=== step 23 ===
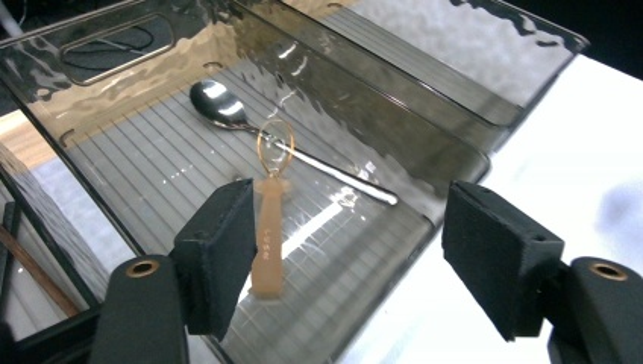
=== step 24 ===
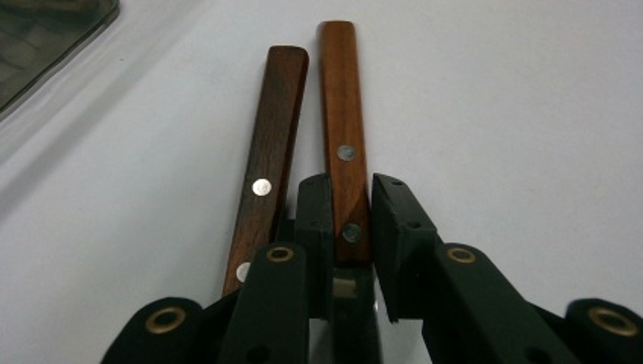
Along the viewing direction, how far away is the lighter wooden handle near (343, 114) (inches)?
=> 3.8
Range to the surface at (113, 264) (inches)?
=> 4.1
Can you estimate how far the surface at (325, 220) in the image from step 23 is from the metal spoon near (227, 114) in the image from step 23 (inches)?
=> 4.5
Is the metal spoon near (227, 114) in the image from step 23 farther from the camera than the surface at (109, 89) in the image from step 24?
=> yes
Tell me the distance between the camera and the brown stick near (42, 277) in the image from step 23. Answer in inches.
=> 7.1
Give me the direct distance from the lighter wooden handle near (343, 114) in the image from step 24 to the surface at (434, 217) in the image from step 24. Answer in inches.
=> 1.9
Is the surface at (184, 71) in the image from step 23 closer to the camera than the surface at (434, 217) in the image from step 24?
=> no
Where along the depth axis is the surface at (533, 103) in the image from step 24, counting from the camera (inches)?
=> 5.1
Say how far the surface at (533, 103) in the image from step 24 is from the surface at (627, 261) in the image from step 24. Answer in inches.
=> 2.5
